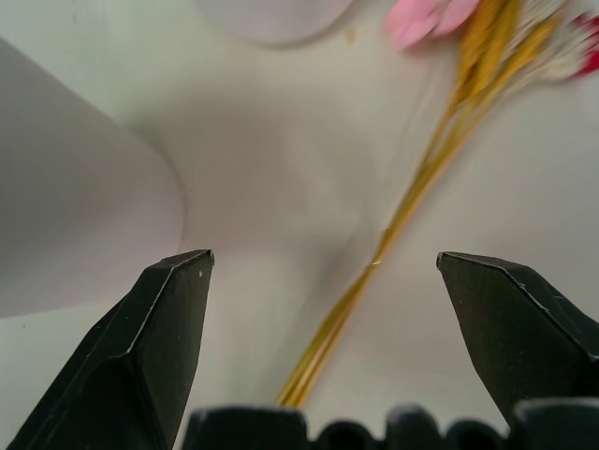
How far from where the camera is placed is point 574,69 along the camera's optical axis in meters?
0.155

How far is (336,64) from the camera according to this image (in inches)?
6.83

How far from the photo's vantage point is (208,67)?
17.9 centimetres

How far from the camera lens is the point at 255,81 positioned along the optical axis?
0.176 meters

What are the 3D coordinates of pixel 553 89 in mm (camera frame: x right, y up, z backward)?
(110, 58, -156)

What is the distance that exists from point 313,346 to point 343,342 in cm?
1.3

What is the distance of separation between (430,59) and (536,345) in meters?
0.140

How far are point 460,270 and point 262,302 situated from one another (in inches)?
3.58

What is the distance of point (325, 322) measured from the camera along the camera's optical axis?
158mm

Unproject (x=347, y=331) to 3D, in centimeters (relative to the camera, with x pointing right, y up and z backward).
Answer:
(2.2, -4.5, -15.6)

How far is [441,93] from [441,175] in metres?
0.038

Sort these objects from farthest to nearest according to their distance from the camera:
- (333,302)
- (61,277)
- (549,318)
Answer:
1. (333,302)
2. (61,277)
3. (549,318)

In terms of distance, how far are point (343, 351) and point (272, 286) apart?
0.040m

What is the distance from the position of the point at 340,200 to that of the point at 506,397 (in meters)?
0.104

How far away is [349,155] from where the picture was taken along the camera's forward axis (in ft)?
0.548

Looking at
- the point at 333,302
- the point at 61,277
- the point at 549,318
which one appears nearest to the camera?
the point at 549,318

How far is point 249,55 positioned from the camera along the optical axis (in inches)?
7.01

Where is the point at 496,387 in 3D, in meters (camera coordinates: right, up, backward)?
(0.043, -0.034, -0.077)

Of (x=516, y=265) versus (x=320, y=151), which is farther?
(x=320, y=151)

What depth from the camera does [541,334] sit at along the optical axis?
65 millimetres

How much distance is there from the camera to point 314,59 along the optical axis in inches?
6.89

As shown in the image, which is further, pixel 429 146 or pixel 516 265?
pixel 429 146

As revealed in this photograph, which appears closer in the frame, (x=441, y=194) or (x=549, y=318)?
(x=549, y=318)
